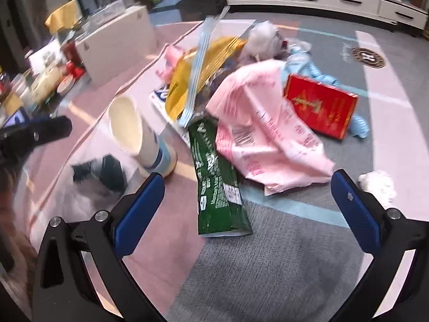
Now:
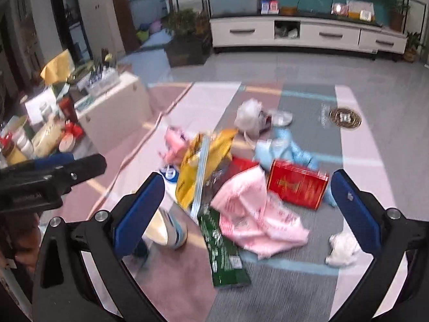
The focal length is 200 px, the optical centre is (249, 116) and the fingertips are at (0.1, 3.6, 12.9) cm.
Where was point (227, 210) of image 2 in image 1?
[227, 114]
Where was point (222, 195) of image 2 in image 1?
[222, 92]
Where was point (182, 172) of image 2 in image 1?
[176, 73]
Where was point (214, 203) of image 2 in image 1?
[210, 106]
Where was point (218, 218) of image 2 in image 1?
[214, 135]
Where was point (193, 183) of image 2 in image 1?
[187, 86]
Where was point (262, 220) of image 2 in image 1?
[275, 127]
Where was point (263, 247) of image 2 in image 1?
[273, 176]
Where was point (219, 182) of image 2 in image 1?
[219, 79]
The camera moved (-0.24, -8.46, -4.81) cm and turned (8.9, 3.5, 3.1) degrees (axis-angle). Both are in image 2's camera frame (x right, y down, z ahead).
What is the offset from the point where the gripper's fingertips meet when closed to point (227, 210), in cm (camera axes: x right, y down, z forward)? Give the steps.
In image 1: (227, 114)
Lens distortion: too large to triangulate
Depth by eye ≈ 21.7 cm
Right of the camera ≈ -2.6 cm
Down from the camera ≈ 11.2 cm
From the fingertips = (right, down, depth) − fingertips = (-2.6, 11.2, 21.7) − (0.1, 3.6, 12.9) = (-2.7, 7.6, 8.8) cm
Between the fingers? no
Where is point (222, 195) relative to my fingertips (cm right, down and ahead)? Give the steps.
In image 1: (222, 92)
Lens distortion: too large to triangulate
Depth by eye ≈ 21.7 cm
Right of the camera ≈ -3.2 cm
Down from the camera ≈ 9.2 cm
From the fingertips = (right, down, depth) − fingertips = (-3.2, 9.2, 21.7) − (0.1, 3.6, 12.9) = (-3.3, 5.6, 8.8) cm
Between the fingers? no
